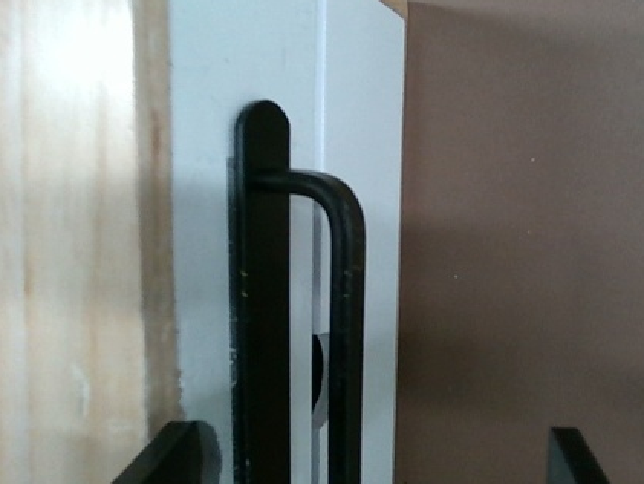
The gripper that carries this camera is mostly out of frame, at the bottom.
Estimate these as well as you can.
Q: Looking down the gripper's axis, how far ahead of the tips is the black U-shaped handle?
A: 0.018 metres
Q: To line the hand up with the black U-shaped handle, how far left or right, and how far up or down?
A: left: 0.034 metres; up: 0.079 metres
